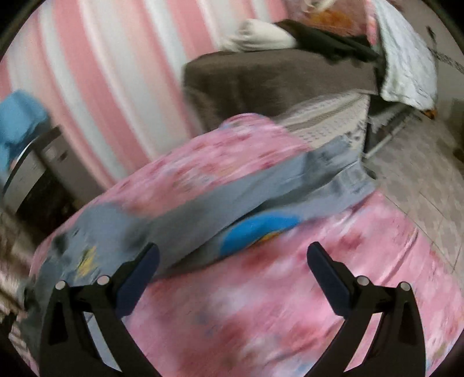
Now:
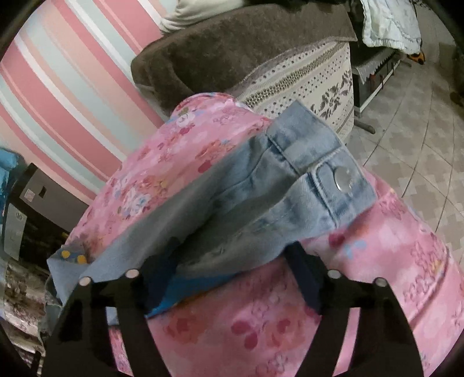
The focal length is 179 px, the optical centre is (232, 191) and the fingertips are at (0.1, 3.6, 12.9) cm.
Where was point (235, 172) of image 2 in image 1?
[296, 168]
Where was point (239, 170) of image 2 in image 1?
[298, 167]
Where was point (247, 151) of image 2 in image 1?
[305, 158]
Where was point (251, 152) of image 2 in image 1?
[307, 159]
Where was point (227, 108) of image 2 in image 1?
[278, 130]
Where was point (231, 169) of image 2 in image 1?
[295, 166]
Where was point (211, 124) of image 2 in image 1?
[266, 139]
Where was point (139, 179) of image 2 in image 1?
[200, 164]
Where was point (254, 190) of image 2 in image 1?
[307, 180]
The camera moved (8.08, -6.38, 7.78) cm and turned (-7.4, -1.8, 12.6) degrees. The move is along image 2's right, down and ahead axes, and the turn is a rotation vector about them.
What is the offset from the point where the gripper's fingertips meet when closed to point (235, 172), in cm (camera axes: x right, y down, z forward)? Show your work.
In image 1: (296, 168)
Lens distortion: too large to triangulate
Depth ≈ 14.5 cm
Right of the camera = (x - centre x) × depth / focal length = (235 - 232) × 14.5 / 179 = 0.2 cm
Down from the camera = (y - centre y) × depth / focal length = (172 - 191) × 14.5 / 179 = -1.5 cm
Offset = (right, down, depth) - fingertips = (0.2, -1.5, 14.5) - (0.1, 3.6, 12.9) = (0.1, -5.1, 1.6) cm
Between the fingers? no
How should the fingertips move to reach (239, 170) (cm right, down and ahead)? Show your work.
In image 1: (298, 167)
Lens distortion: too large to triangulate
Depth ≈ 14.6 cm
Right of the camera = (x - centre x) × depth / focal length = (239 - 232) × 14.6 / 179 = 0.6 cm
Down from the camera = (y - centre y) × depth / focal length = (170 - 191) × 14.6 / 179 = -1.7 cm
Offset = (right, down, depth) - fingertips = (0.6, -1.7, 14.6) - (0.1, 3.6, 12.9) = (0.5, -5.3, 1.7) cm
Between the fingers? no
